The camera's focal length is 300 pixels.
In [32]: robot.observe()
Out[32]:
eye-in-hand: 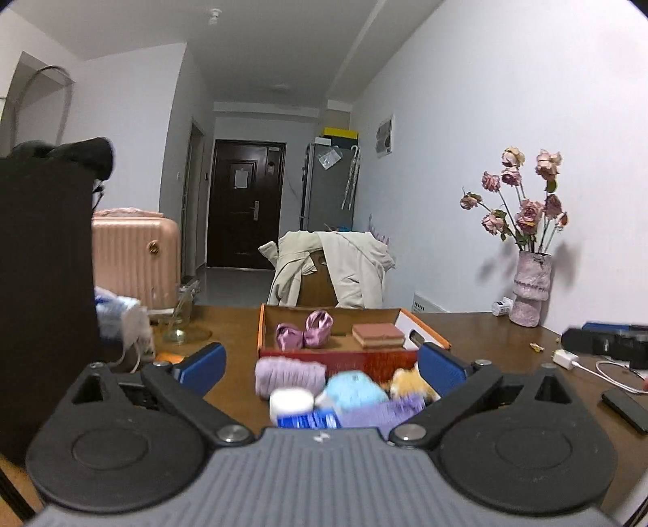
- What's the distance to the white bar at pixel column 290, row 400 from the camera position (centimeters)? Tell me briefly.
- 37.1cm or so.
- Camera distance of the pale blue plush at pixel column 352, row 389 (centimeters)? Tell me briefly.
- Estimated at 40.6cm.
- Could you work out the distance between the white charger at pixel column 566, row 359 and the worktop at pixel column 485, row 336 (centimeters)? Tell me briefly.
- approx 25.0cm
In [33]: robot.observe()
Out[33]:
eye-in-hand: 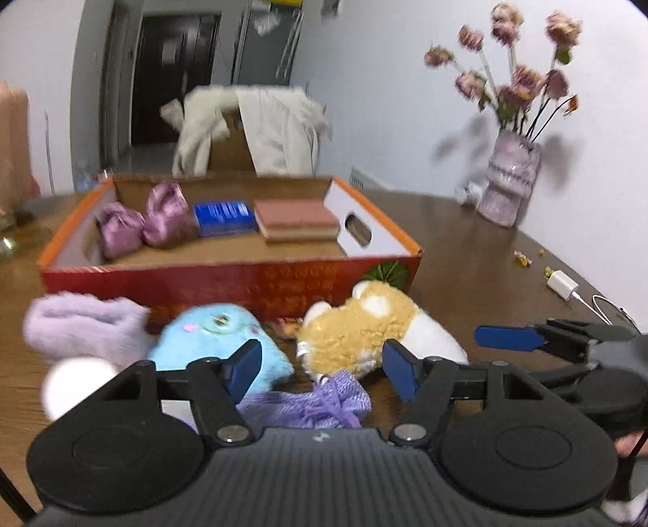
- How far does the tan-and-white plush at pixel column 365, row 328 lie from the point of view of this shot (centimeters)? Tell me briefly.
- About 20.3cm from the camera.
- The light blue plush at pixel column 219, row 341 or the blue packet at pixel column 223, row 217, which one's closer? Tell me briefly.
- The light blue plush, I think.
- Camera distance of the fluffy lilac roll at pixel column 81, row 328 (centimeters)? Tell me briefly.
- Around 14.4cm.
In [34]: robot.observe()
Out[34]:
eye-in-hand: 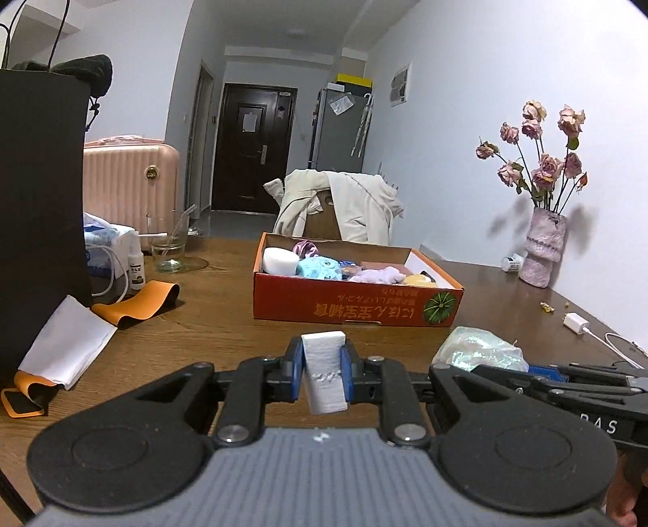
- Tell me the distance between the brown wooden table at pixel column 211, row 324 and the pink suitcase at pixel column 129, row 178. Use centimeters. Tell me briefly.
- About 37.2cm apart.
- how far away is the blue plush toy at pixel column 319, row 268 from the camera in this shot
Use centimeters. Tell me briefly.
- Roughly 53.3cm.
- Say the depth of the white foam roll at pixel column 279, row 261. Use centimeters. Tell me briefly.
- Estimated at 48.6cm.
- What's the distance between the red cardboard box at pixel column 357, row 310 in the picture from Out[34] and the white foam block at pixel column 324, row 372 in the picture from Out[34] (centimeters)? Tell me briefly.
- About 29.8cm, straight-line.
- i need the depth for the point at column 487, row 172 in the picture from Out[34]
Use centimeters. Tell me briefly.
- About 115.9cm.
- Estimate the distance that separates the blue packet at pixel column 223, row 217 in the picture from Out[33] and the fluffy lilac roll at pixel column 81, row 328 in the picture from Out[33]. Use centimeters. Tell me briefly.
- Straight line: 24.3cm.
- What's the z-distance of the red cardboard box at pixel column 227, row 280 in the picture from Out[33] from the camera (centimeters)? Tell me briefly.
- Depth: 21.0cm.
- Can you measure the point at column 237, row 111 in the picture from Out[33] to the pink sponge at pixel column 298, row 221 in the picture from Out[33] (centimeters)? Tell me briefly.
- About 79.2cm, straight-line.
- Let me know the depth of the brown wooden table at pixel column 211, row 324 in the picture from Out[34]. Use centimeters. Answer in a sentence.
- The camera is 39.0cm from the brown wooden table at pixel column 211, row 324 in the picture from Out[34].
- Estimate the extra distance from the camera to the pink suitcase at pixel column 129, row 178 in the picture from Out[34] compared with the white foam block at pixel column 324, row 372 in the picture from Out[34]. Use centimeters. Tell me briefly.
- 36.4cm farther.
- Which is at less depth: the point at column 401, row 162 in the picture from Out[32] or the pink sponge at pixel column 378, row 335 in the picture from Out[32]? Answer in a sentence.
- The nearer one is the pink sponge at pixel column 378, row 335 in the picture from Out[32].
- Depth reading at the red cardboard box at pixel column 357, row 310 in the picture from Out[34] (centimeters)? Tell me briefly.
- That's 43.4cm.
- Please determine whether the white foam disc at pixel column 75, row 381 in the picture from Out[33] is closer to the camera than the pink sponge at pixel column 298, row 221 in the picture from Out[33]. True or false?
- true
